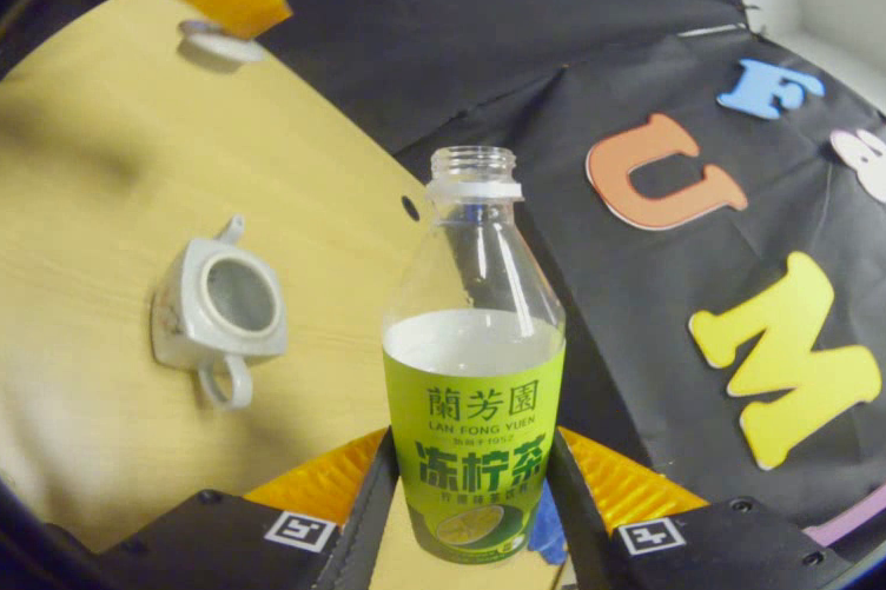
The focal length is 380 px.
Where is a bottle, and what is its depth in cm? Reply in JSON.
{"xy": [474, 322], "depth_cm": 10.0}
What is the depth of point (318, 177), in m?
0.473
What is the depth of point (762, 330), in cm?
51.6
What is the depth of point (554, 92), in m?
0.944
